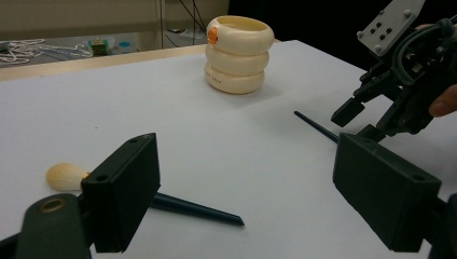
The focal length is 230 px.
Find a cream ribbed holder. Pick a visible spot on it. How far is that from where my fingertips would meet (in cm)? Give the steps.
Where the fingertips would meet: at (249, 143), depth ≈ 11.2 cm
Cream ribbed holder: at (237, 53), depth ≈ 33.0 cm
Ahead = object depth - fingertip depth = 33.0 - 11.2 = 21.8 cm
Right of the fingertips ≈ 0.4 cm
Down from the fingertips ≈ -11.4 cm
Straight-line distance = √(ahead² + right² + down²) = √(21.8² + 0.4² + (-11.4)²) = 24.6 cm
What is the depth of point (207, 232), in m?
0.194
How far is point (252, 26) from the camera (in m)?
0.377
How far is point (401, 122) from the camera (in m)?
0.230
